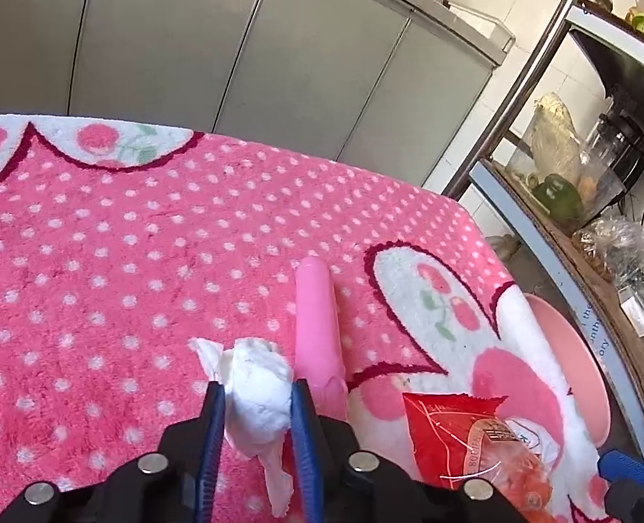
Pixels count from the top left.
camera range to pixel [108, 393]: 119 mm
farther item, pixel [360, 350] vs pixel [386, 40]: Pixel [386, 40]
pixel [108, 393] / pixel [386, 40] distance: 1057 mm
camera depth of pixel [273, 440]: 118 mm
